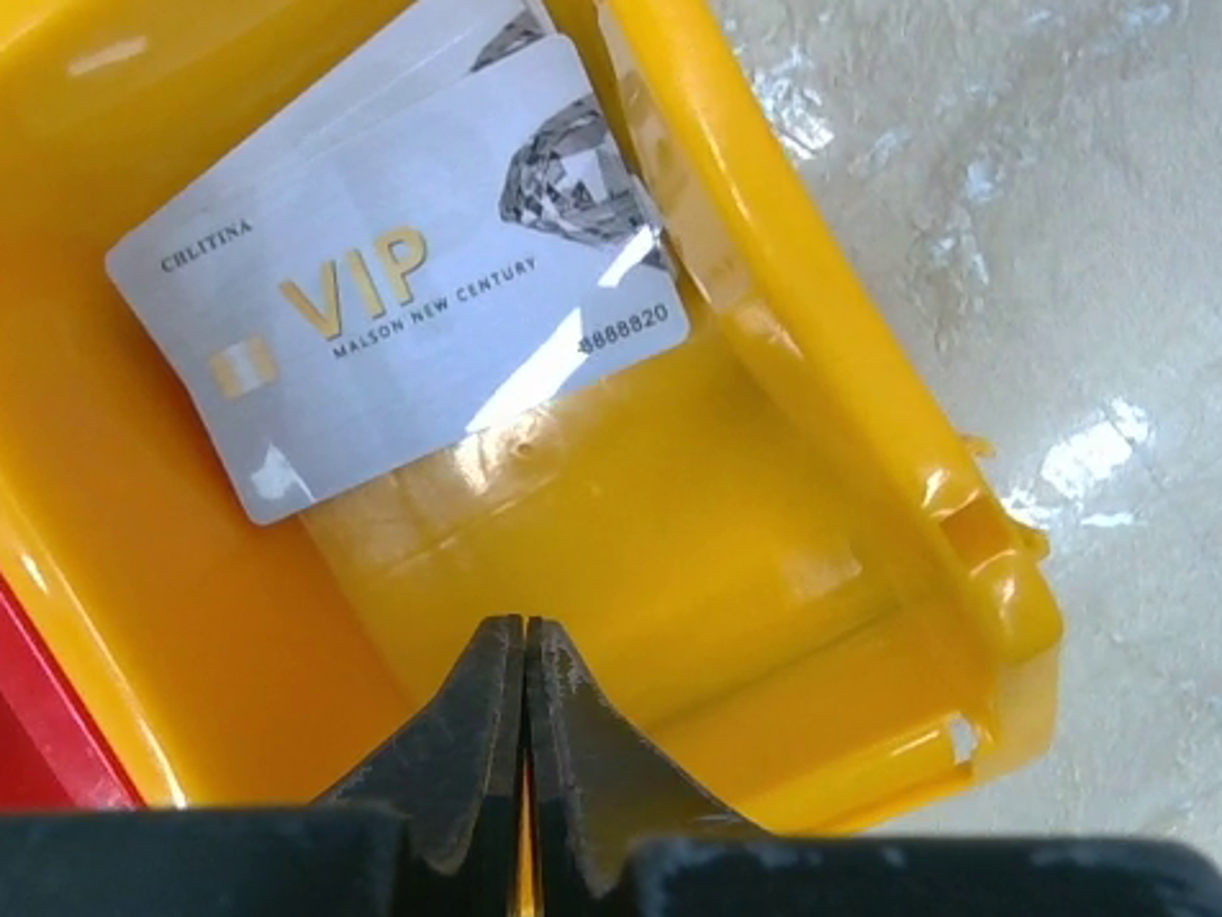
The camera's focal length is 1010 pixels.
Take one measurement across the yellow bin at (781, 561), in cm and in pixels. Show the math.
Physical span ≈ 11.6 cm
Edges: (50, 644), (796, 182)
Apparent span = √((796 - 50)² + (644 - 182)²) = 877 px
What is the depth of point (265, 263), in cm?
17.4
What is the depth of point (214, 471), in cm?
18.6
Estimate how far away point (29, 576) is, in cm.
13.9
